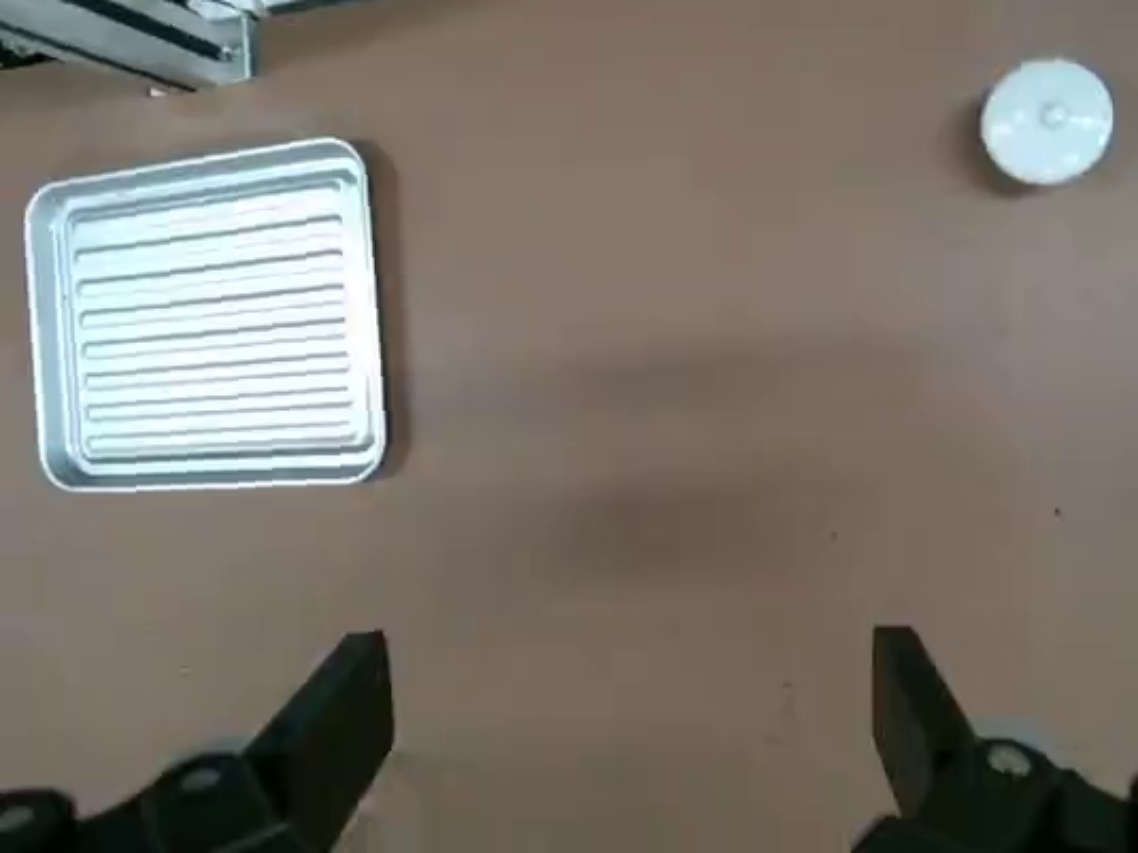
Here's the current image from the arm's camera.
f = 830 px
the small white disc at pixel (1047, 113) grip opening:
5.2 cm
